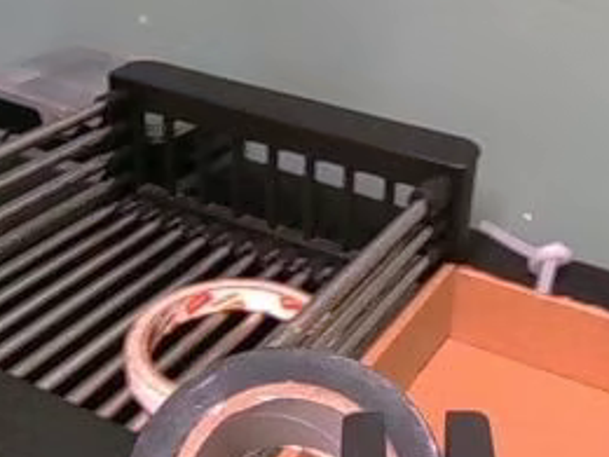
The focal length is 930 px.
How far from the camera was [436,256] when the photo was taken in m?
0.423

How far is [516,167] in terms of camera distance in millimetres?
517

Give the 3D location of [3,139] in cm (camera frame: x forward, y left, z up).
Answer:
(61.2, 19.4, 5.9)

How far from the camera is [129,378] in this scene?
0.386 metres

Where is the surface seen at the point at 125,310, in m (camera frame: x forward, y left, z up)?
(0.453, 0.084, -0.038)

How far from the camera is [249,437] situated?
19.2cm

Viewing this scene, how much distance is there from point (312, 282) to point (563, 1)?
0.633ft

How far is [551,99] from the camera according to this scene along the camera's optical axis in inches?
19.17

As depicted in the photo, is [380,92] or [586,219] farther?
[380,92]

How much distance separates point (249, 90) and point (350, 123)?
2.57 inches

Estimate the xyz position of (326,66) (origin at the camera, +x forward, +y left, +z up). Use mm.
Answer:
(564, -14, 100)

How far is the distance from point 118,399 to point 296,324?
0.104 metres

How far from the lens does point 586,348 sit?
0.406 metres

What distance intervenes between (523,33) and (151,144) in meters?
0.218

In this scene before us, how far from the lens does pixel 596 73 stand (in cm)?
46.6

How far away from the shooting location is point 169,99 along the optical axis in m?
0.493

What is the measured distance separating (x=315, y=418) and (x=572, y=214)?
35.4 cm

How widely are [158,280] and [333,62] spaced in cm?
17.9

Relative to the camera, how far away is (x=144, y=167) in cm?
53.0
